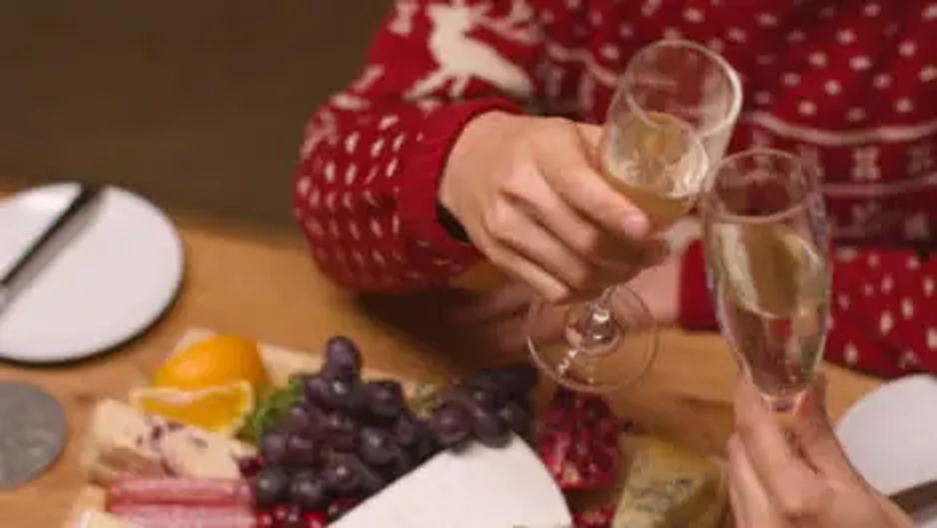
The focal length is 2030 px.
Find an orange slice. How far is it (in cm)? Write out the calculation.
Location: (199, 405)
Endpoints: (131, 401), (253, 407)
Size in pixels = √((253 - 131)² + (407 - 401)²) = 122 px
Real size ≈ 6.8 cm
Depth = focal length · real size / size in pixels = 2030 · 6.8 / 122 = 113.1 cm
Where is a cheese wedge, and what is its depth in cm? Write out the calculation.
Location: (153, 447)
Endpoints: (85, 439), (251, 455)
Size in pixels = √((251 - 85)² + (455 - 439)²) = 167 px
Real size ≈ 9.2 cm
Depth = focal length · real size / size in pixels = 2030 · 9.2 / 167 = 111.8 cm
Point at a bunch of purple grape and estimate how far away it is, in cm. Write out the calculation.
Location: (377, 431)
Endpoints: (253, 475), (535, 383)
Size in pixels = √((535 - 253)² + (475 - 383)²) = 297 px
Real size ≈ 16.0 cm
Depth = focal length · real size / size in pixels = 2030 · 16.0 / 297 = 109.4 cm
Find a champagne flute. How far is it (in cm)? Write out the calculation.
Location: (655, 181)
Endpoints: (575, 385), (695, 45)
Size in pixels = √((695 - 575)² + (385 - 45)²) = 361 px
Real size ≈ 18.2 cm
Depth = focal length · real size / size in pixels = 2030 · 18.2 / 361 = 102.3 cm
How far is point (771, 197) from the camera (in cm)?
94.2
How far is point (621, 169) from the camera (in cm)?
100.4
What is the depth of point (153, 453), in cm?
111.6
